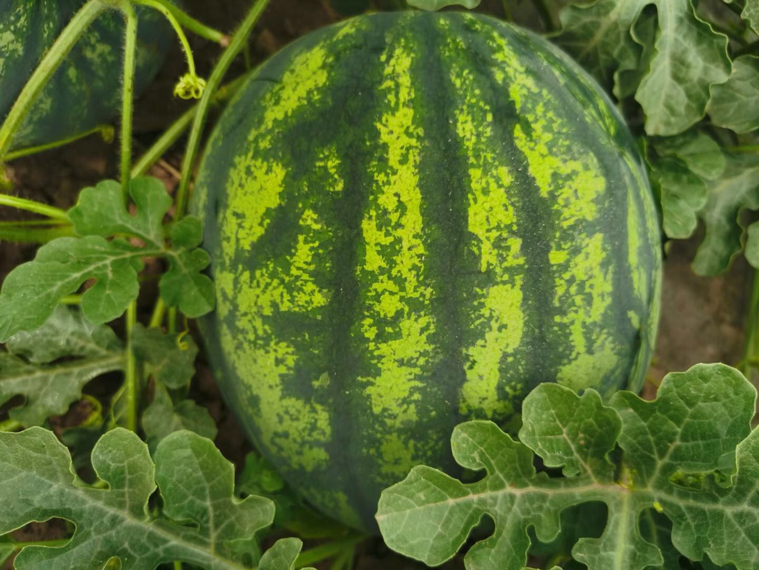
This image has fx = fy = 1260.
[request] For this image, determine the depth of the watermelon at [420, 244].
a. 123.0cm b. 87.6cm c. 44.4cm d. 62.4cm
[reply] d.
[request] How far back from the lens is the spot at [315, 338]?
a. 33.8cm b. 64.2cm
[reply] b.
[request] From the camera, how far is the spot at [422, 267]?
a. 12.6cm b. 21.5cm c. 62.5cm d. 36.7cm
[reply] c.
[request] camera to the spot at [134, 405] distance pls
a. 36.4cm b. 74.5cm c. 17.8cm
[reply] b.
[request] How far off is the spot at [428, 134] from whoever took this picture?
a. 37.1cm b. 62.5cm c. 22.0cm d. 105.3cm
[reply] b.
[request] what is distance between the watermelon at [420, 244] and the spot at [134, 405]
a. 22.4cm b. 11.6cm
[reply] a.
[request] How far is the spot at [422, 267] away from the spot at [315, 338]?
a. 10.5cm b. 6.7cm c. 4.3cm
[reply] b.
